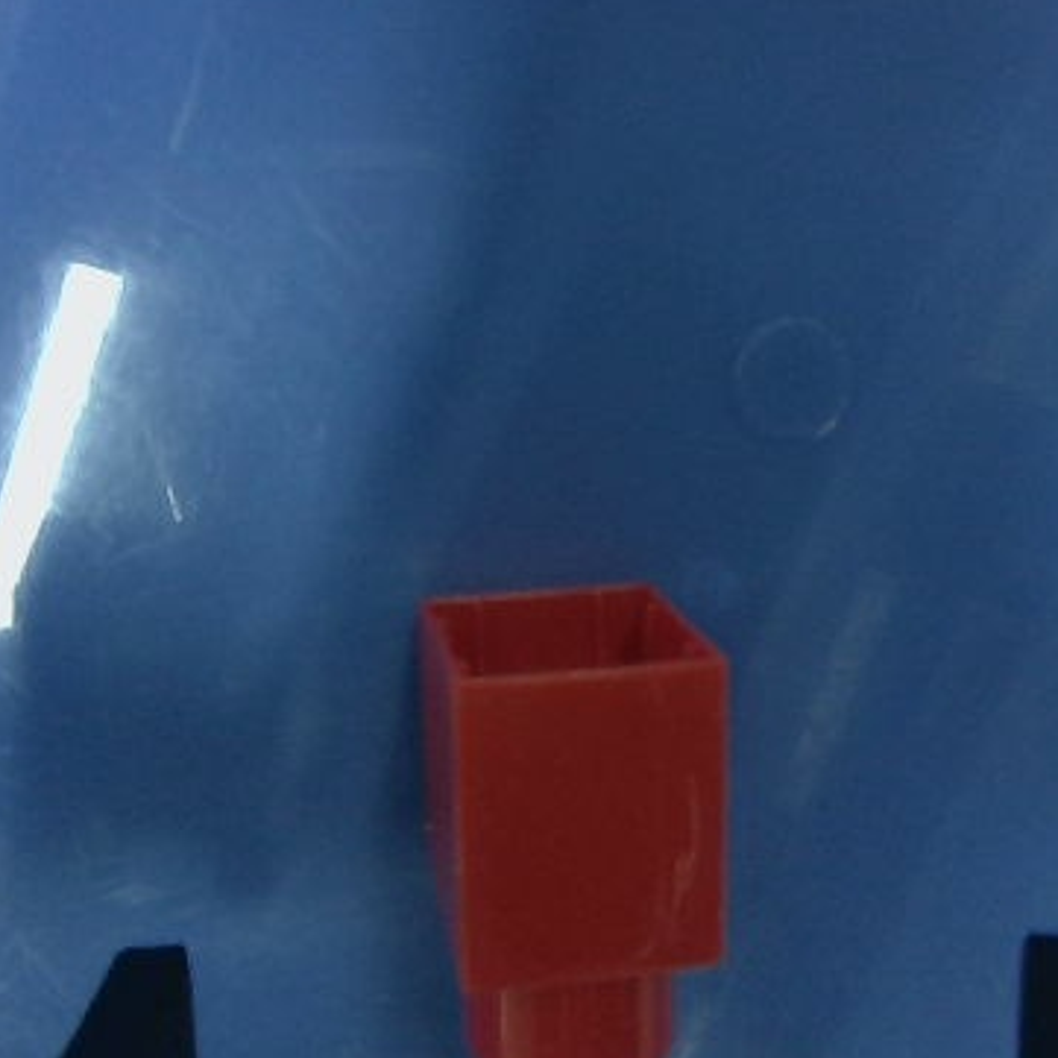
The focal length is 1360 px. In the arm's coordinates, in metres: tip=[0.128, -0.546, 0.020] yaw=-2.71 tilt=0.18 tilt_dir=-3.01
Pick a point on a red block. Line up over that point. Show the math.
Red block: at (581, 816)
Spot straight below the gripper: (596, 970)
Gap right in the image ≈ -0.002 m
Gap up in the image ≈ 0.021 m
Image right, in the arm's axes = (cos(yaw), sin(yaw)) = (cos(-2.71), sin(-2.71)) = (-0.908, -0.418)
Image up, in the arm's axes = (-sin(yaw), cos(yaw)) = (0.418, -0.908)
Move = gap right × image right + gap up × image up = -0.002 × (-0.908, -0.418) + 0.021 × (0.418, -0.908) = (0.011, -0.018) m
New position = tip + move = (0.128, -0.546) + (0.011, -0.018) = (0.139, -0.564) m
Distance to move = √(0.011² + (-0.018)²) = 0.021 m
Already lined up (within 0.02 m)? 0.021 ≥ 0.02, so no
